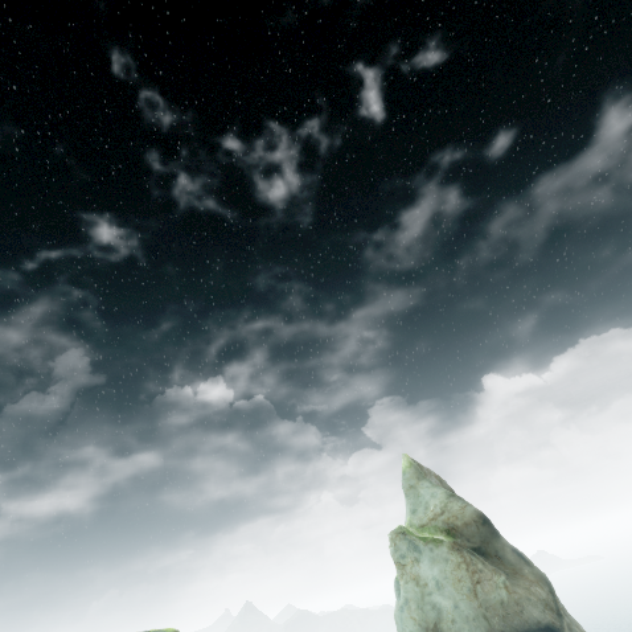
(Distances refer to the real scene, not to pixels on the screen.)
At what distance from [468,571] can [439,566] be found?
7.32ft

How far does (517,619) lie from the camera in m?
30.9

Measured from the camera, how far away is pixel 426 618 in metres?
32.2

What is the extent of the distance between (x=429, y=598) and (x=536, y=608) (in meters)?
7.70

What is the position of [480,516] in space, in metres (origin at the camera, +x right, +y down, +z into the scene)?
(14.24, 19.10, 36.67)

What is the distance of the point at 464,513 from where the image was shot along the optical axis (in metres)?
37.0

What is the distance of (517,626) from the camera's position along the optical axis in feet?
101

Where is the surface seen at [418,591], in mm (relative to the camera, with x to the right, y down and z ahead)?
(8222, 23800, 33855)

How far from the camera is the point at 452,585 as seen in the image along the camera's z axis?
33.0m

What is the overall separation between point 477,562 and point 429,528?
449cm

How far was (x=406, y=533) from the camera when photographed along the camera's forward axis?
121 feet

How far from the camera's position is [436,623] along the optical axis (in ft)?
105

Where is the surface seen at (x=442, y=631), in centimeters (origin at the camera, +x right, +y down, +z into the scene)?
(945, 2517, 3156)

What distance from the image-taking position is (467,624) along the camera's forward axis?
102ft

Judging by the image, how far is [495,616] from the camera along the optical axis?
3111 centimetres
